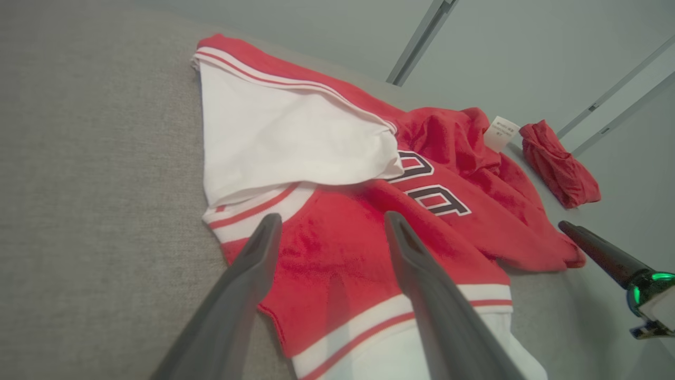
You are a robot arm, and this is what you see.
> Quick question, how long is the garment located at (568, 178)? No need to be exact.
15 centimeters
